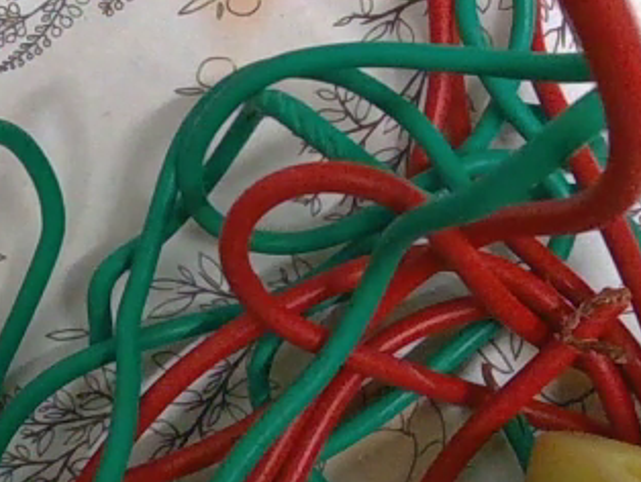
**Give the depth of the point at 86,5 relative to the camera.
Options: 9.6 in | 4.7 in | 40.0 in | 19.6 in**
4.7 in

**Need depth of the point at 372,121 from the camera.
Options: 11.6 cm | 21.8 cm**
11.6 cm

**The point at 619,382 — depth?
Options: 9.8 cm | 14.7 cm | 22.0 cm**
9.8 cm

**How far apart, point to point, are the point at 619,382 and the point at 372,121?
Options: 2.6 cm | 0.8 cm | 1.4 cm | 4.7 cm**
4.7 cm

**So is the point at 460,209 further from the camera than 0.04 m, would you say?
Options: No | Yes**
Yes

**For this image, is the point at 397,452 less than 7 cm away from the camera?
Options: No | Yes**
No

